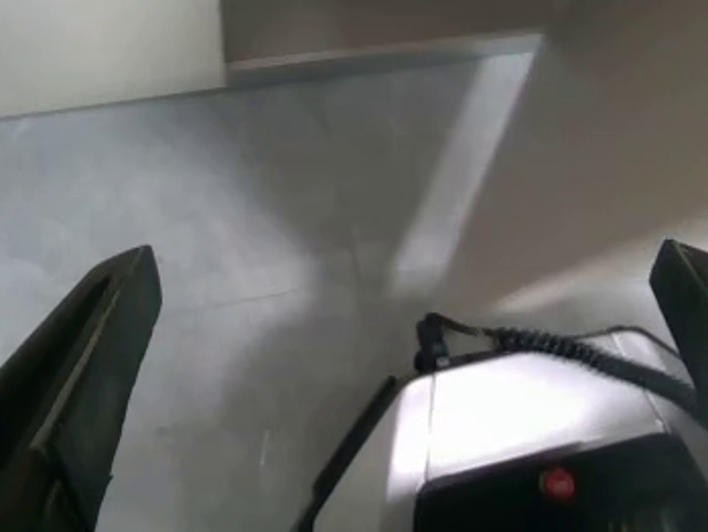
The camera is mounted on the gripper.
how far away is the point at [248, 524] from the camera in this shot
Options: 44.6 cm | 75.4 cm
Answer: 75.4 cm
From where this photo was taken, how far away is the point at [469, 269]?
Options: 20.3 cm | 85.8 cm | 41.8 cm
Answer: 85.8 cm
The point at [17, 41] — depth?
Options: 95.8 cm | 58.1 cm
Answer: 58.1 cm
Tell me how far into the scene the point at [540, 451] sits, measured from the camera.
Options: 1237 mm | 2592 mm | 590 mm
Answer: 590 mm
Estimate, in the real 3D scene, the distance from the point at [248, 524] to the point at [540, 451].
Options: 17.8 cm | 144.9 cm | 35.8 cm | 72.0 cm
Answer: 35.8 cm
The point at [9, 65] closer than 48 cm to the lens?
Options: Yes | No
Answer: No
